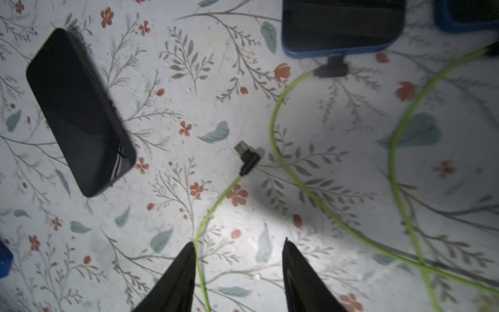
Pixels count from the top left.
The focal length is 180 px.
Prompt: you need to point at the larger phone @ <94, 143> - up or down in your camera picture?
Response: up

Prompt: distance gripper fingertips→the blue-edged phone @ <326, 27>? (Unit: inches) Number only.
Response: 5.5

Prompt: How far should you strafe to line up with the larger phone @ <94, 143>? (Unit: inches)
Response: left 5.5

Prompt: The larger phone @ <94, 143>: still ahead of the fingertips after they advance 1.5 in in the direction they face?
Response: yes

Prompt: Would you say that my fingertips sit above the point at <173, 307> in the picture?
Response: yes

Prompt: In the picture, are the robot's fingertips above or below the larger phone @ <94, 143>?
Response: below

